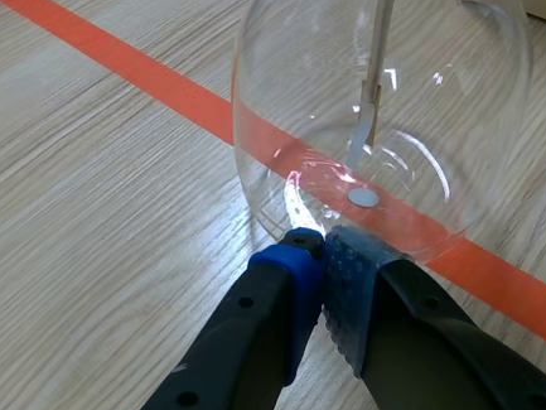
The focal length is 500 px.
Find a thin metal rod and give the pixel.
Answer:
(380, 43)

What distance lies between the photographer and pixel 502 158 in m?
0.208

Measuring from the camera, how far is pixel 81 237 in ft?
0.646

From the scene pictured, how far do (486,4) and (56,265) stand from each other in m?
0.252

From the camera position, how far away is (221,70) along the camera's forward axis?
25.3cm

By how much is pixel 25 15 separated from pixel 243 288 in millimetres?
261

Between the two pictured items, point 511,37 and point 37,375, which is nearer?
point 37,375

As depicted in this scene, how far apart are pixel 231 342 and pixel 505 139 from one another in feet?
0.566

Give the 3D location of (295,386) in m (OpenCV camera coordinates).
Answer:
(0.007, 0.058, 0.156)

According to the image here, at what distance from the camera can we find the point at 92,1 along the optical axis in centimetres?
29.9

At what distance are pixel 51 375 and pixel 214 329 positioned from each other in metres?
0.098

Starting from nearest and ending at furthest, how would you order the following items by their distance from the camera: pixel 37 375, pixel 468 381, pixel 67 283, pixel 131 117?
pixel 468 381, pixel 37 375, pixel 67 283, pixel 131 117

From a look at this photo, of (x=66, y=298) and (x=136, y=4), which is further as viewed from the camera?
(x=136, y=4)

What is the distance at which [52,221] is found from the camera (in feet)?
0.667

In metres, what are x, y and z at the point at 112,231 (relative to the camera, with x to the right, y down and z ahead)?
(-0.063, 0.011, 0.198)

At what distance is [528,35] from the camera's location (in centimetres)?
25.3

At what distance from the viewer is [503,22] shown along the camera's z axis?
262 mm

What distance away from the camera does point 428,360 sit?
0.096m
